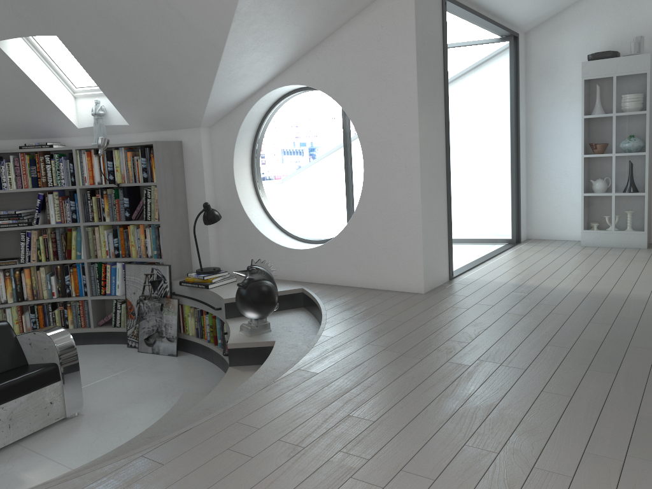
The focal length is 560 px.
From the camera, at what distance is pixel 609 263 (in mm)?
5282

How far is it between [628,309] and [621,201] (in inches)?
971

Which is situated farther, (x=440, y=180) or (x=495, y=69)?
(x=495, y=69)

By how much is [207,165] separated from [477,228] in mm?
23957

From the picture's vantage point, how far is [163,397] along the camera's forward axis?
4.45 meters

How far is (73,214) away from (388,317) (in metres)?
3.65

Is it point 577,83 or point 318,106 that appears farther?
point 318,106

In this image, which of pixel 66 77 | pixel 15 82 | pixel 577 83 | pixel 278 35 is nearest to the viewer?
pixel 278 35

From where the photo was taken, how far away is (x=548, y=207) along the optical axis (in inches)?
267

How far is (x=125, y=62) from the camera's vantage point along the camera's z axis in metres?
4.74

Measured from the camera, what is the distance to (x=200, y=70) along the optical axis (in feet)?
15.0

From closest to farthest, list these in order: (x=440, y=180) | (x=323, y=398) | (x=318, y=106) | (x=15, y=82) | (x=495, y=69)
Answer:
(x=323, y=398), (x=440, y=180), (x=15, y=82), (x=495, y=69), (x=318, y=106)

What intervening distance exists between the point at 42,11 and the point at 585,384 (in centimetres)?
452

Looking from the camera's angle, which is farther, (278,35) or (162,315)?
(162,315)

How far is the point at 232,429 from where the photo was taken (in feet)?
7.78

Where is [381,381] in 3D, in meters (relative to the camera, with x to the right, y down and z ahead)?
(0.28, 0.76, 2.79)

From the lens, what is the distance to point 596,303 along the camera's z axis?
3968mm

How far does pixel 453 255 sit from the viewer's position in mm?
6127

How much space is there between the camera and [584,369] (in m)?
2.81

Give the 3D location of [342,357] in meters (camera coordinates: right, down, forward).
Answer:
(0.09, 0.73, 3.16)

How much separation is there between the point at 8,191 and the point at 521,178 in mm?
5593

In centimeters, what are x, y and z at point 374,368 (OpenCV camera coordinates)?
(26, 74, 296)

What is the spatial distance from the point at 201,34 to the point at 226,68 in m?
0.44
